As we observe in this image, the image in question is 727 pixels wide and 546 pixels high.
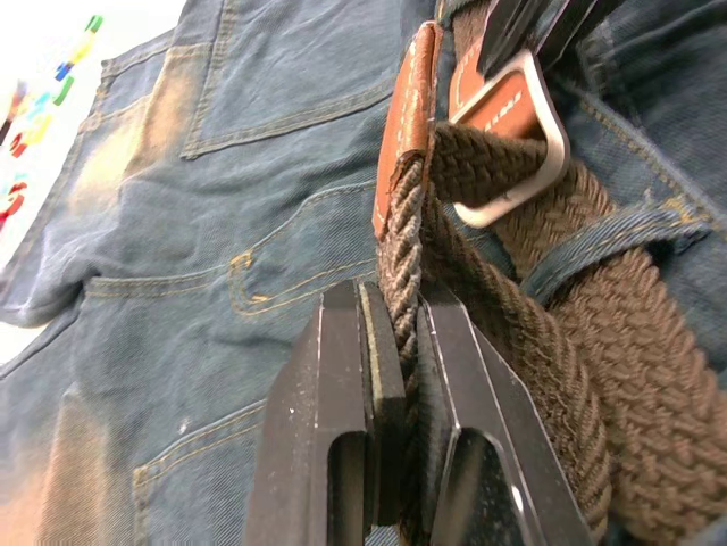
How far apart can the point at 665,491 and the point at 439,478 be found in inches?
2.44

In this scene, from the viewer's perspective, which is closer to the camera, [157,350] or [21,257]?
[157,350]

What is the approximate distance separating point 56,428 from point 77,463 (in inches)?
1.32

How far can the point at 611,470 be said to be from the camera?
9.3 cm

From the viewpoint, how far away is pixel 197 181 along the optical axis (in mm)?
282

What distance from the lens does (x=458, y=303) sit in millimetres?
75

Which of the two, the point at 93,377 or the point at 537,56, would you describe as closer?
the point at 537,56

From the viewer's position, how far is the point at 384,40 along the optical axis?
0.236m

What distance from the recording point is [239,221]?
9.63 inches

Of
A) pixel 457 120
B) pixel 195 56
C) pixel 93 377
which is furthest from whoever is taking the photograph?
pixel 195 56

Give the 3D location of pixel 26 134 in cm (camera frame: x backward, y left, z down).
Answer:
(-56.9, 42.7, -17.6)

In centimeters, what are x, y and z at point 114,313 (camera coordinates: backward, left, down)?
(-26.5, 14.6, 2.5)

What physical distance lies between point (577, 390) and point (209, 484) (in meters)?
0.165

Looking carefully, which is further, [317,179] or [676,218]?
[317,179]

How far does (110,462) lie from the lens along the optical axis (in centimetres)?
23.1

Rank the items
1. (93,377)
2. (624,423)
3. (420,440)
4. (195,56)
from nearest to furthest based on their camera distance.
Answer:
(420,440) < (624,423) < (93,377) < (195,56)

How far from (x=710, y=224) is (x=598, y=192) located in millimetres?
29

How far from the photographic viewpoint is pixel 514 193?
0.132 meters

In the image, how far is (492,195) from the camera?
4.97 inches

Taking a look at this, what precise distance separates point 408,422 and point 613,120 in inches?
4.98

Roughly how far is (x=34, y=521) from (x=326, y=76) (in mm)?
299

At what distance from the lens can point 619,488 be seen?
0.095 metres

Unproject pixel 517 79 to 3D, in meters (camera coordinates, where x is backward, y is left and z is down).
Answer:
(-0.142, -0.051, -0.062)
